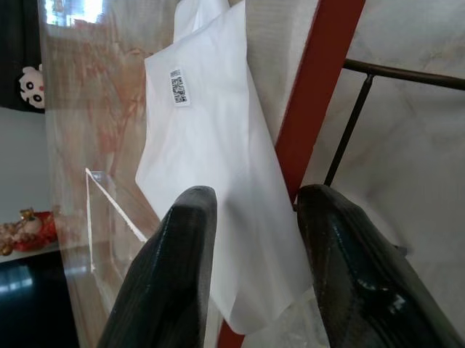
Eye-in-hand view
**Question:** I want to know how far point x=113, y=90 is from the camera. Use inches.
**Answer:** 9.4 in

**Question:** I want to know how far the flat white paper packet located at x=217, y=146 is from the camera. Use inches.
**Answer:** 4.6 in

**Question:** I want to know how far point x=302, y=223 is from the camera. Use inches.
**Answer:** 3.7 in

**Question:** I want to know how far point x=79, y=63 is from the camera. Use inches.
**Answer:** 13.5 in

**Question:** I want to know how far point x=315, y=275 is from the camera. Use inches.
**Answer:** 3.3 in

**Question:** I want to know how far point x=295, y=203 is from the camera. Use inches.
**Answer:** 4.0 in

